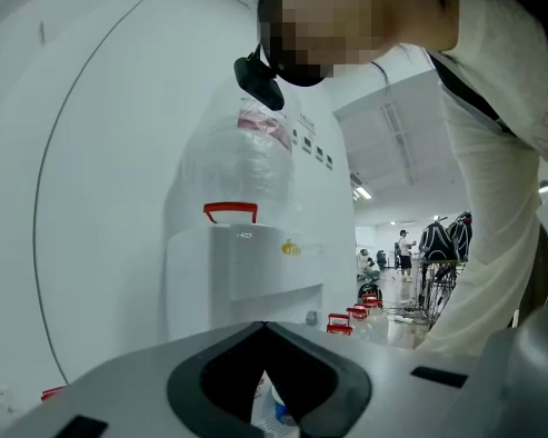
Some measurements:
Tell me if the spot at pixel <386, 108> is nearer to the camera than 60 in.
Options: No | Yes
No
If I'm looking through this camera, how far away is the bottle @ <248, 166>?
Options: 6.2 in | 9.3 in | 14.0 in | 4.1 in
14.0 in
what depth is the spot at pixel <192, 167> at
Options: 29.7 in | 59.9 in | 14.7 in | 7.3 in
14.7 in
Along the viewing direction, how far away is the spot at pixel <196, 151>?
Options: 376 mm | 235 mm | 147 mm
376 mm
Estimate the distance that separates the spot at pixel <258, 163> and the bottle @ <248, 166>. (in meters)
0.023 m.
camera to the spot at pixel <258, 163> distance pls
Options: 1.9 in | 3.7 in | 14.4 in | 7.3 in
14.4 in
